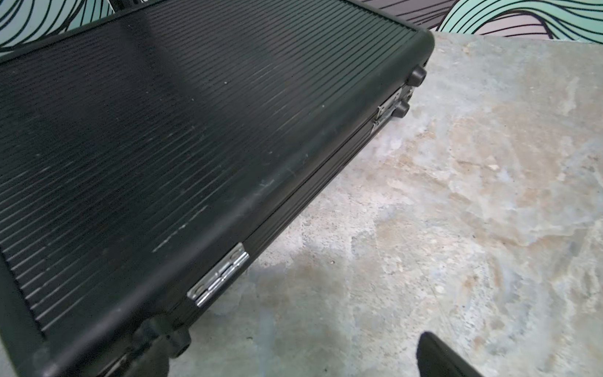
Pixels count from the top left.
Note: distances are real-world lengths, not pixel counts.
**how far between pixel 126,85 and pixel 504,366
A rough figure will do.**
Close to 280 mm.

**I'm wondering how far pixel 144,154 is from pixel 454,101. A rough figure will do.**
Approximately 283 mm.

**Tell me the distance from the camera to pixel 17,277. A rough figure will do.**
Roughly 91 mm.

**Which object lies further away from the lens, pixel 144,154 or pixel 454,101?**
The farther one is pixel 454,101.

**Tell me the depth offset from pixel 504,366 to pixel 91,40. A rough figure will do.**
49 mm.

**What depth does the camera see pixel 126,85 at? A rough figure will do.**
Looks like 162 mm.

